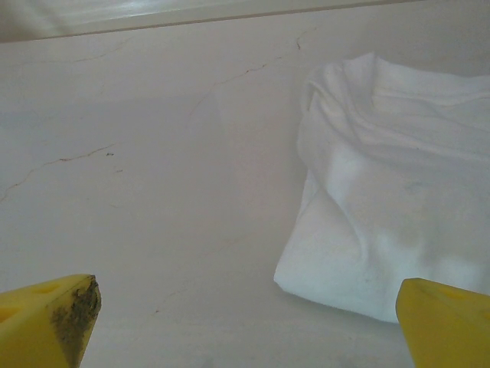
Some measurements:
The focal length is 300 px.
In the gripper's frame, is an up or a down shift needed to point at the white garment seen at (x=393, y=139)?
up

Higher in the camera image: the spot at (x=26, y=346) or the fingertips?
the fingertips

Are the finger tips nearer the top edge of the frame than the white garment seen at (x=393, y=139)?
no

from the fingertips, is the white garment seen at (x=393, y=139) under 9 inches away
yes

